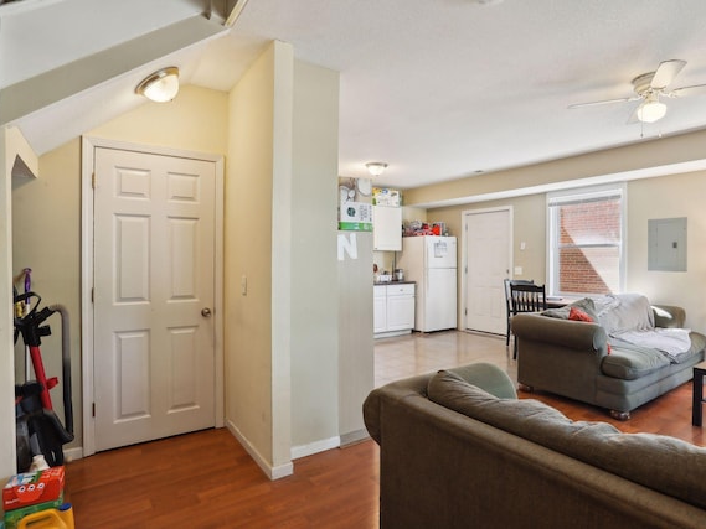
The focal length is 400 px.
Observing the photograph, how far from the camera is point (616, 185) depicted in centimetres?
489

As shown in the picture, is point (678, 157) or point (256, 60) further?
point (678, 157)

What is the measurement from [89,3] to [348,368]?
2.33 m

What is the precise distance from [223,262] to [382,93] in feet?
5.66

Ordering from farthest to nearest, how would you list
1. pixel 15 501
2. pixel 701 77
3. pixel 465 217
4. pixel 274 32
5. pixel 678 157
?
pixel 465 217, pixel 678 157, pixel 701 77, pixel 274 32, pixel 15 501

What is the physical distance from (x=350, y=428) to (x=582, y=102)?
3.04 meters

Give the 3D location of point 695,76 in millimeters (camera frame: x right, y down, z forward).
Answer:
(2310, -1271, 2573)

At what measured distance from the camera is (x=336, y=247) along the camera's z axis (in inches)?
102

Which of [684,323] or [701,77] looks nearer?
[701,77]

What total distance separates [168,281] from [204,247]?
1.11 ft

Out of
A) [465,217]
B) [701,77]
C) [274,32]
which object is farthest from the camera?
[465,217]

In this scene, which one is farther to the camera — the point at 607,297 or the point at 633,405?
the point at 607,297

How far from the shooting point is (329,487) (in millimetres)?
2162

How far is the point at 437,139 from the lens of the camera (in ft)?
13.4

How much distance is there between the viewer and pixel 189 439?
2.78 meters

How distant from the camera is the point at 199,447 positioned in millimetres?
2648

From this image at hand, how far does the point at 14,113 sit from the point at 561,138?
4216mm

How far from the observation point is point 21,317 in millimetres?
2156

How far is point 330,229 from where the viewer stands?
100 inches

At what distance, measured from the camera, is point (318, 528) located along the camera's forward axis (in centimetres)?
184

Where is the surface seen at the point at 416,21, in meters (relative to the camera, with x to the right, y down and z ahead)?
(0.33, -1.25, 2.02)

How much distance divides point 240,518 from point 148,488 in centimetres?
63

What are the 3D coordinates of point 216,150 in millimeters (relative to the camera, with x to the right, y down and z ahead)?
(-991, -834, 2941)
